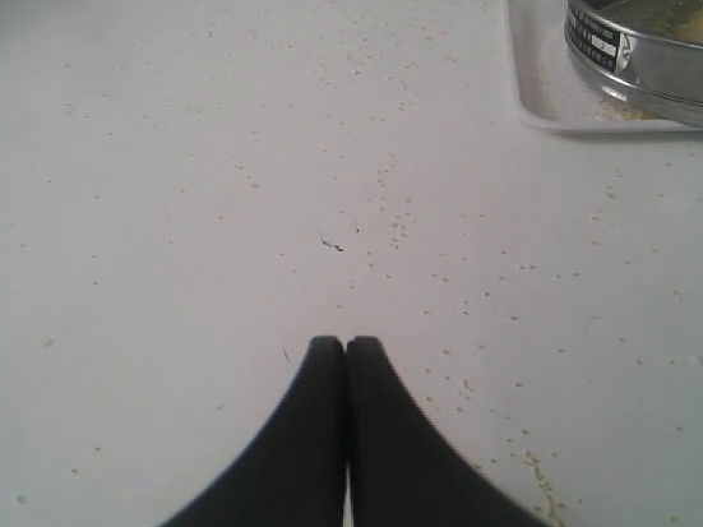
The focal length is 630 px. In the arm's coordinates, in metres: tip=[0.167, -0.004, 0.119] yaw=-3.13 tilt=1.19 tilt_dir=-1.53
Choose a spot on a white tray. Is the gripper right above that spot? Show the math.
White tray: at (554, 100)
Where the gripper would land: below the picture
Offset right in the picture ≈ 0.128 m
Offset up in the picture ≈ 0.280 m
Picture right, in the arm's axes = (cos(yaw), sin(yaw)) = (cos(-3.13), sin(-3.13)) = (-1.000, -0.012)
Picture up, in the arm's axes = (-sin(yaw), cos(yaw)) = (0.012, -1.000)
Move = offset right × picture right + offset up × picture up = 0.128 × (-1.000, -0.012) + 0.280 × (0.012, -1.000) = (-0.125, -0.282) m
Goal = tip + move = (0.167, -0.004) + (-0.125, -0.282) = (0.042, -0.286) m
Distance to move = √((-0.125)² + (-0.282)²) = 0.308 m
Lined up (within 0.02 m)? 0.308 ≥ 0.02, so no
